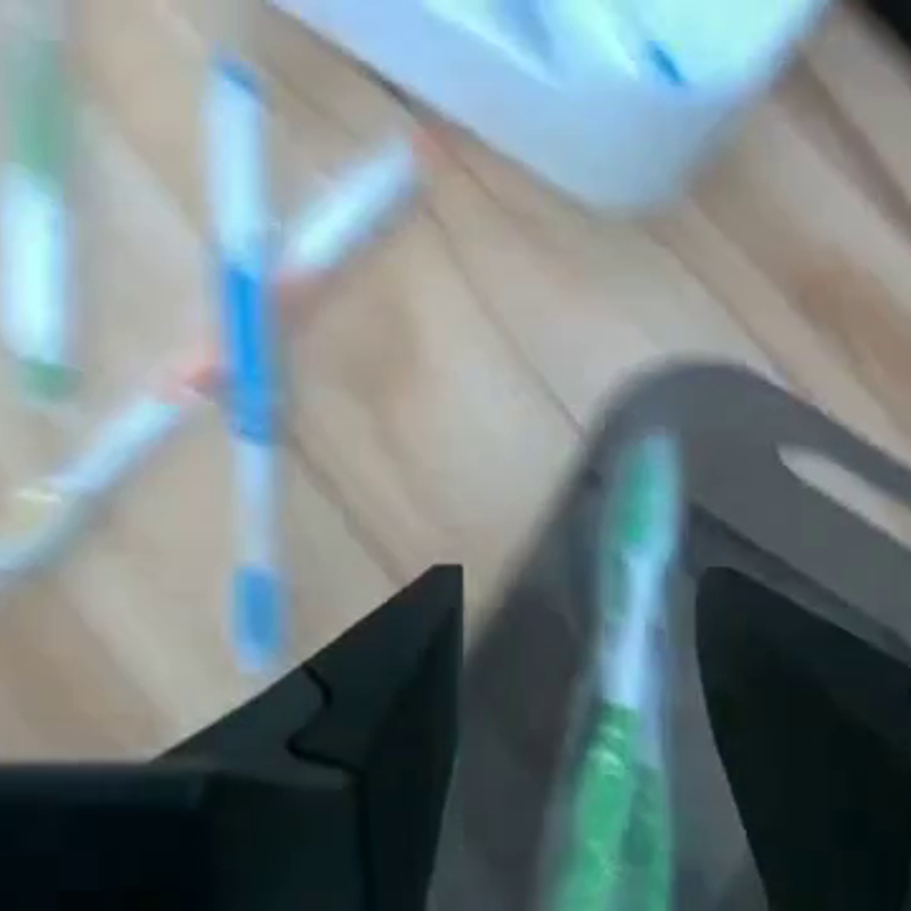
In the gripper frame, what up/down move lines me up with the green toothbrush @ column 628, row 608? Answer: 6.8 cm down
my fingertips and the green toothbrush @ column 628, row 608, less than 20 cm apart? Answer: yes
